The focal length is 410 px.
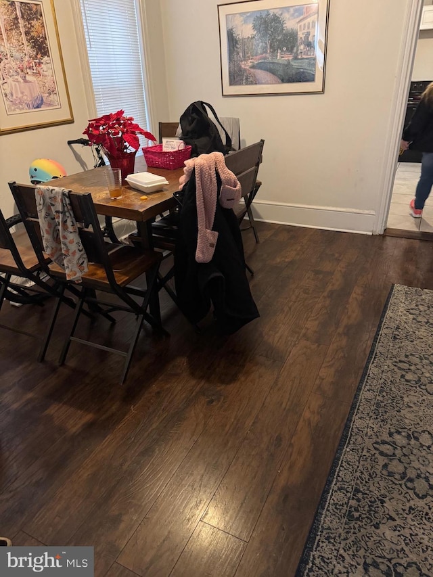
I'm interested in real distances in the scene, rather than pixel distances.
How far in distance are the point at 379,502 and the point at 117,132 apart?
6.59 feet

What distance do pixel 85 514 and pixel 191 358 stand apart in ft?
3.01

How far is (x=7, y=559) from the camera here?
121 cm

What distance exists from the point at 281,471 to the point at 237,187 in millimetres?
1220

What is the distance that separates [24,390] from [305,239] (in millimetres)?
2532

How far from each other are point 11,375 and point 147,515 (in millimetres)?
1110

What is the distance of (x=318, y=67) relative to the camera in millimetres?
3320

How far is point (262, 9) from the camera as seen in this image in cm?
336

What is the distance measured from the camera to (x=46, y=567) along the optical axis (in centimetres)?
125

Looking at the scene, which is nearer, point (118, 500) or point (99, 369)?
point (118, 500)

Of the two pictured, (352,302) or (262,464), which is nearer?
(262,464)

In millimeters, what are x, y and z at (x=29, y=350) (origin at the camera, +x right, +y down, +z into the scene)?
(-1044, 344, 2311)

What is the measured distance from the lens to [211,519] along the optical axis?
1.41m

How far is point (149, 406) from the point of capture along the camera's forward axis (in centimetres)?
188

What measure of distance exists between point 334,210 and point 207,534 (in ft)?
9.83

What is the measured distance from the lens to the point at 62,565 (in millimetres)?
1278

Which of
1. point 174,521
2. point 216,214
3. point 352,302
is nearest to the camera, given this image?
point 174,521

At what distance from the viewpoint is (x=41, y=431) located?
177 cm

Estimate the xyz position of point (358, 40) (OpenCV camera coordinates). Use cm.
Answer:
(107, -187, 313)

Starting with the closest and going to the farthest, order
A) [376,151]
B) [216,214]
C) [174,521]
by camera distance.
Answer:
[174,521] → [216,214] → [376,151]

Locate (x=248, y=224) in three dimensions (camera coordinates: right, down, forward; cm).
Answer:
(31, -63, 405)

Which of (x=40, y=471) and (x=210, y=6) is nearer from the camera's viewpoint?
(x=40, y=471)

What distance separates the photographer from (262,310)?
257 centimetres
